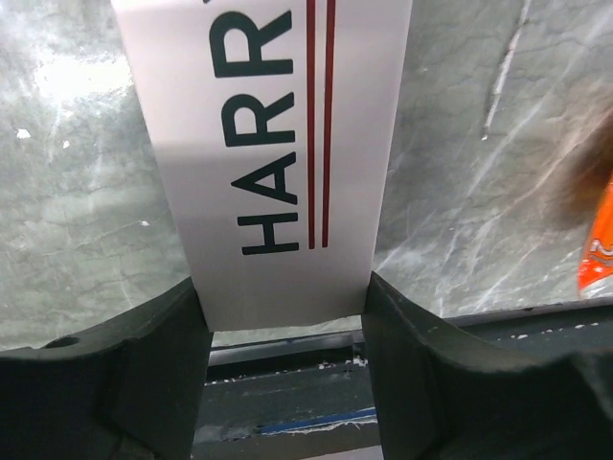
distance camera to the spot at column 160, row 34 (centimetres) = 7.1
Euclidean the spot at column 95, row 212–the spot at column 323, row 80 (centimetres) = 9.5
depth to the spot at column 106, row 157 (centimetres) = 11.8
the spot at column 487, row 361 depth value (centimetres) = 6.1
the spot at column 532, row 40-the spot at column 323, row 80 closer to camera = spot at column 323, row 80
